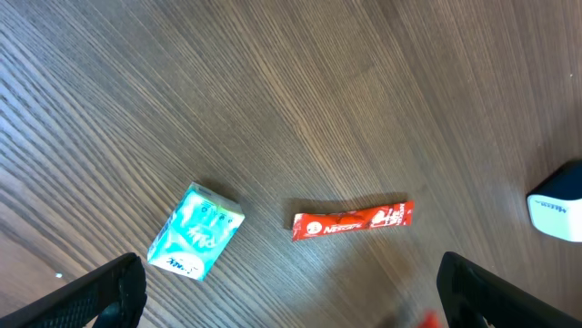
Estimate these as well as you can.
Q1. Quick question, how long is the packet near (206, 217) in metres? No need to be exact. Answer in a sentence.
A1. I make the packet near (206, 217) about 0.07 m.

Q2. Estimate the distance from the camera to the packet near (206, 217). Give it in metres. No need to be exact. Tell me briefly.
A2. Somewhere near 0.24 m.

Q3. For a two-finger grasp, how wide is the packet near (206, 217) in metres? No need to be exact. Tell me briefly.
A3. Maybe 0.05 m.

